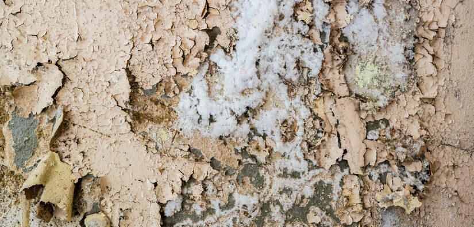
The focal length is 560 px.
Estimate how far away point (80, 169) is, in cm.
70.7
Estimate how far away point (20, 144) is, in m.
0.702
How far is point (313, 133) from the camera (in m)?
0.723
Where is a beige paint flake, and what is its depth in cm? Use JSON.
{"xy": [351, 132], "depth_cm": 72.2}
